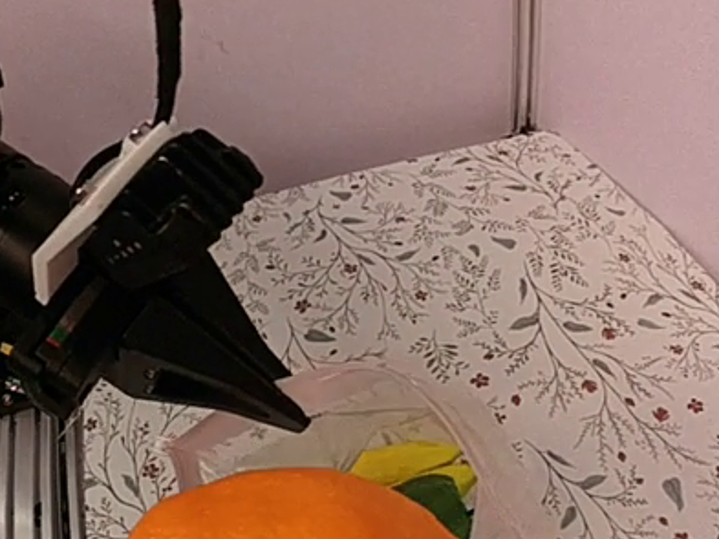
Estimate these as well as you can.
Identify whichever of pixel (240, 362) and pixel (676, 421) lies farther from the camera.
Pixel (676, 421)
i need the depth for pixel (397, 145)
93.1 cm
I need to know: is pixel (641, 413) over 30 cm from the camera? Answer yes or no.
Yes
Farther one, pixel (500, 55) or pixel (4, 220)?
Pixel (500, 55)
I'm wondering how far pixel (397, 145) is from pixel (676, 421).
57.7 cm
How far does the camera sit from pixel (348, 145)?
90.0 cm
